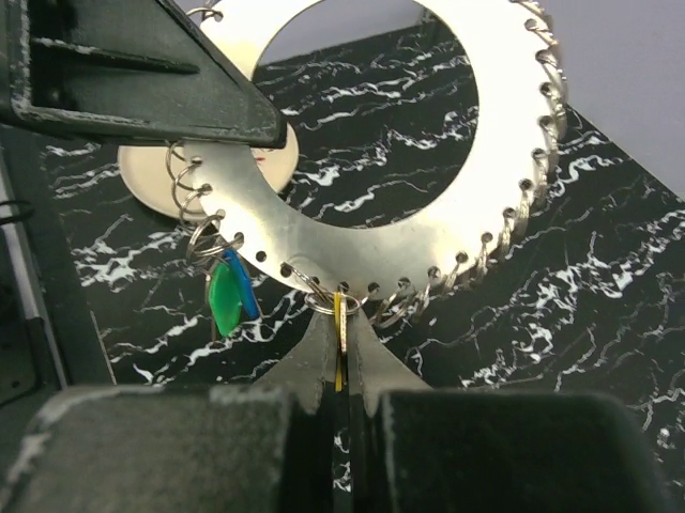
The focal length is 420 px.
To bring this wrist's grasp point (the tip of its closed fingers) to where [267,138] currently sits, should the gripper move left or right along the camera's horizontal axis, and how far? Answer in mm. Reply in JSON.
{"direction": "left", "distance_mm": 28}

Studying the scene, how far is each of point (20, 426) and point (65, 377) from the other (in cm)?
4.7

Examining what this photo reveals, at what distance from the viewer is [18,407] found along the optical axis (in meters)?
0.350

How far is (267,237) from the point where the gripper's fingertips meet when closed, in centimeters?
4.1

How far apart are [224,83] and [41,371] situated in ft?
1.152

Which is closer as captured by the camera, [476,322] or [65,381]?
[65,381]

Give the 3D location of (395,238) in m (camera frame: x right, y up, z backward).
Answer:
(0.018, 0.008, -0.154)

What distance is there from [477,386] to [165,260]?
34.0 centimetres

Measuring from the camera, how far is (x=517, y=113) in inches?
5.68

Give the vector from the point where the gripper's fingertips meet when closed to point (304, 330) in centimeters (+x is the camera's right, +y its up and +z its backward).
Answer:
(-4.0, -4.9, -26.3)

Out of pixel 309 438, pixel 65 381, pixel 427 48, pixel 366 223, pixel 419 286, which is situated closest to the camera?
pixel 309 438

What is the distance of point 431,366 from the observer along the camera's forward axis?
40.5 cm

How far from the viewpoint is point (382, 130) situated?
57.3cm

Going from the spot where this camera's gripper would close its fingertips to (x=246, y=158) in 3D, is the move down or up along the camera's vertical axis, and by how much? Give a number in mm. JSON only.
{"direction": "up", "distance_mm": 59}

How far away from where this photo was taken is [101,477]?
3.0 centimetres

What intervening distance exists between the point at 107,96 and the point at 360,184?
15.29 inches

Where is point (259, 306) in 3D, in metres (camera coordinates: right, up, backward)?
(-0.088, -0.045, -0.422)

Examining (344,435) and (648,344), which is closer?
(344,435)

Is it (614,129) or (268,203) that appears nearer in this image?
(268,203)

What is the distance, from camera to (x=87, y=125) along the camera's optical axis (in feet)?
0.453

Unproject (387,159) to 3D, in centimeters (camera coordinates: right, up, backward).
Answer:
(5.3, 13.2, -54.4)

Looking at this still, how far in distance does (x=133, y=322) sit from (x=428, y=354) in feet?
0.944

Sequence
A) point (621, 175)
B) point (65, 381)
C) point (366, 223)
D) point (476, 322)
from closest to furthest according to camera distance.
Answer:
point (65, 381) < point (476, 322) < point (366, 223) < point (621, 175)

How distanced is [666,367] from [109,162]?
0.660 meters

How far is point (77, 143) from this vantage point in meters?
0.510

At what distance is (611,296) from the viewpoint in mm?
467

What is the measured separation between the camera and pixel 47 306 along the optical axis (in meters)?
0.404
